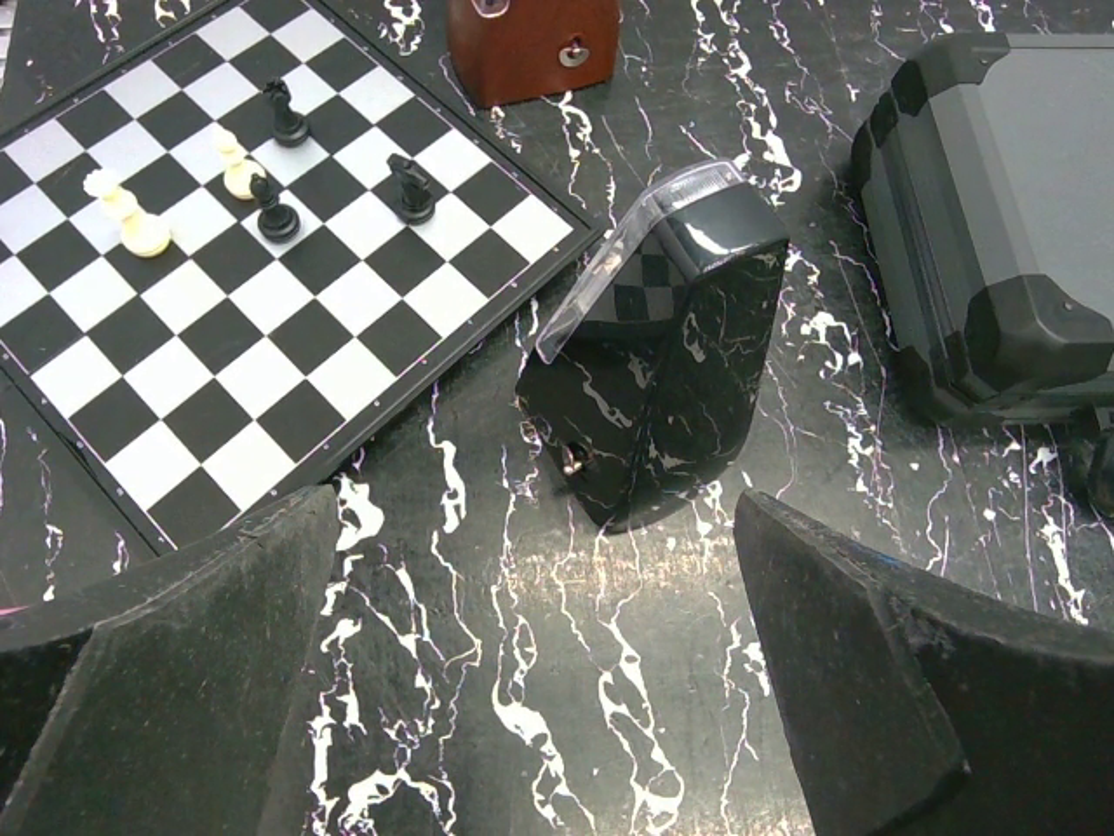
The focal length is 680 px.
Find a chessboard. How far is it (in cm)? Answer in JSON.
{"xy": [227, 262], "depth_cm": 39.8}
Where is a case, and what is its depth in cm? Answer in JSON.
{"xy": [1010, 209], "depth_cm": 34.0}
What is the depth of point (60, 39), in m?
0.47
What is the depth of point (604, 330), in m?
0.27
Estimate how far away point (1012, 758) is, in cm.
8.0
